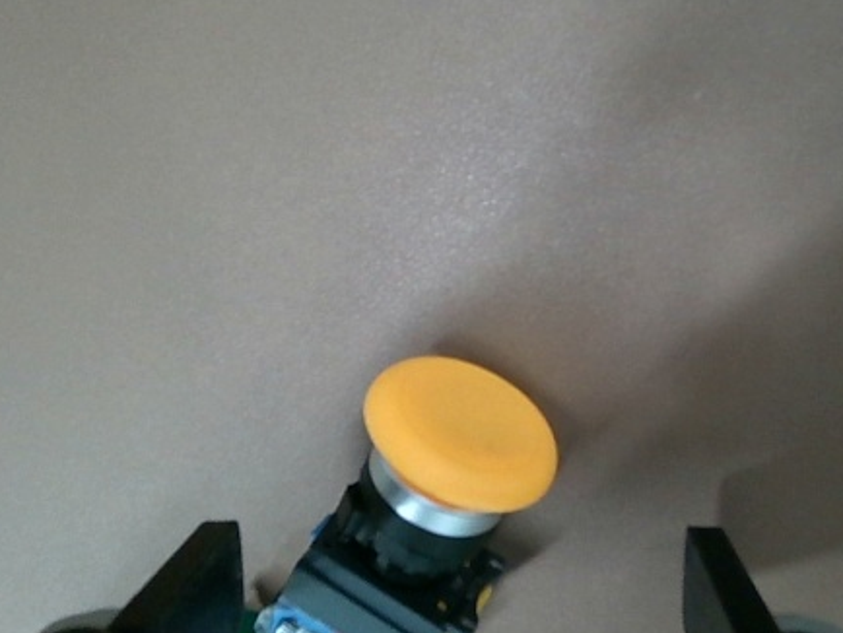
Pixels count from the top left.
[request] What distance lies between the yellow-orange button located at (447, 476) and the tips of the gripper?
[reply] I'd put it at 39 mm.
